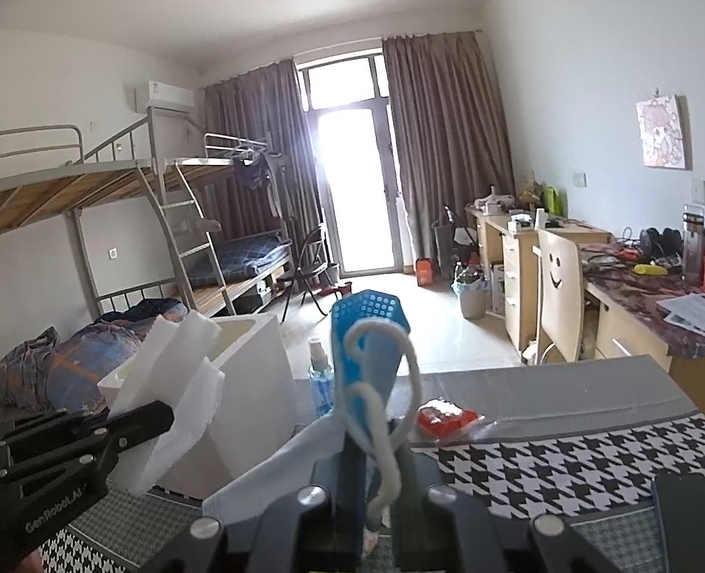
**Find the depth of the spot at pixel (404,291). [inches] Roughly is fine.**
133 inches

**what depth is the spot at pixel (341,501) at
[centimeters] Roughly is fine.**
7 centimeters

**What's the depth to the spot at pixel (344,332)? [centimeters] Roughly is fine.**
10 centimeters

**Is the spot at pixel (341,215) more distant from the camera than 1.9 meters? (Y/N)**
Y

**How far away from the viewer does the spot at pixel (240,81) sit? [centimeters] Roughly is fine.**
352 centimeters

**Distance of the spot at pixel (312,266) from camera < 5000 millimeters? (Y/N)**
Y

